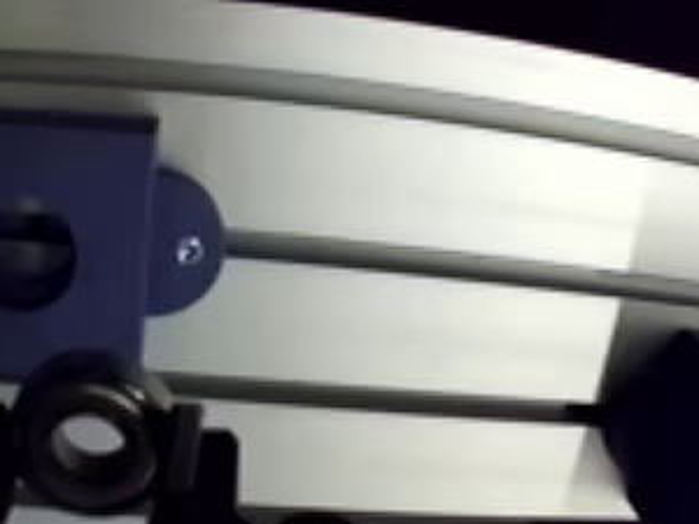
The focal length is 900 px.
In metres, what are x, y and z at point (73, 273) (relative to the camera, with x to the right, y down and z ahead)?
(-0.079, 0.003, 0.248)

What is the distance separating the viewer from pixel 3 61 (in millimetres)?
250

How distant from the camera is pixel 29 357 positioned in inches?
9.78

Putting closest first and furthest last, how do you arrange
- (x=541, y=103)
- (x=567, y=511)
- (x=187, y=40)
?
(x=187, y=40)
(x=541, y=103)
(x=567, y=511)

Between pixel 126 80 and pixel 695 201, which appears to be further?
pixel 695 201

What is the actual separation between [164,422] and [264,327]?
0.382 feet

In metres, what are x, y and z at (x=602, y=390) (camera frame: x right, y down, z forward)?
(0.092, 0.045, 0.312)

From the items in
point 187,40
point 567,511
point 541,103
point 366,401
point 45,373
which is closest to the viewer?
point 45,373

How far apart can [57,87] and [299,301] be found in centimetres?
10.1

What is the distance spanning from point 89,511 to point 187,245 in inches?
4.23

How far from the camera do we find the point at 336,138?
10.56 inches

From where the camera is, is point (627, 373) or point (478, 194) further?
point (627, 373)

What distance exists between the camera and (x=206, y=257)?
0.864 feet

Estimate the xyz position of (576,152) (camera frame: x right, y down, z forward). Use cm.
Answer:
(7.3, -3.6, 28.0)

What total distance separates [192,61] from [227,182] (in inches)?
1.51

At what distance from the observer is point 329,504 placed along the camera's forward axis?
311 millimetres

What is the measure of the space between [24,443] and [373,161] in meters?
0.145

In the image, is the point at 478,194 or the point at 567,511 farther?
the point at 567,511

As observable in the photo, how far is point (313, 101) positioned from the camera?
0.269 meters

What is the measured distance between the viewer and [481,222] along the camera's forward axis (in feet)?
0.929

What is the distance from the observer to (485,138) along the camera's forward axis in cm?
27.4

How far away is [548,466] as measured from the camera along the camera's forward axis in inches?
12.57
